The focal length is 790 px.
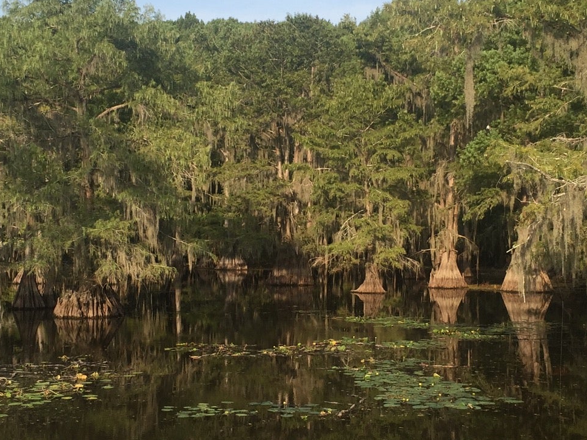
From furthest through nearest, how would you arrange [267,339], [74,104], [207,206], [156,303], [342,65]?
[342,65] > [207,206] > [156,303] > [74,104] > [267,339]

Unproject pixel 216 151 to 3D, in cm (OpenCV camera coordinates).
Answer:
(-373, -329, 3818)

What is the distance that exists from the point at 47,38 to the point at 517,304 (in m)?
14.9

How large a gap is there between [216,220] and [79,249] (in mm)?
12624

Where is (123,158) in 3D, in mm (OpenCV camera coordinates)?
(-4296, -1557, 19965)

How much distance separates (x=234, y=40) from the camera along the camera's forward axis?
4839 centimetres

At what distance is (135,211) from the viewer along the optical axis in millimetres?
20293

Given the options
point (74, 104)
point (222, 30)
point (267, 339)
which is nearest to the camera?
point (267, 339)

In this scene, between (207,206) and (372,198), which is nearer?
(372,198)

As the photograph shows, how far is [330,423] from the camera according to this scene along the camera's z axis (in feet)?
33.9

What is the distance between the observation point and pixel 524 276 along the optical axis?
1205 centimetres

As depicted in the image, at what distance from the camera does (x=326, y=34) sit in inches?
1711

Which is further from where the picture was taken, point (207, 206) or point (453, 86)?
point (207, 206)

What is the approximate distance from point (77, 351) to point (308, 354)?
4587 millimetres

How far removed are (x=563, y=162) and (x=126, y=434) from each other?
6898 mm

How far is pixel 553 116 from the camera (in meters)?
20.7

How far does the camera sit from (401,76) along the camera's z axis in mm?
37872

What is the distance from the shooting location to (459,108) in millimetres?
26022

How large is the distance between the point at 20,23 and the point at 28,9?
466mm

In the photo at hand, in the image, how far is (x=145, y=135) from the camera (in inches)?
816

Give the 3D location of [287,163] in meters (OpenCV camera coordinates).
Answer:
(-0.28, -2.45, 34.19)

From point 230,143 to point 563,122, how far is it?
58.9 ft

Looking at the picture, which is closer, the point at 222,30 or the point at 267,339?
the point at 267,339
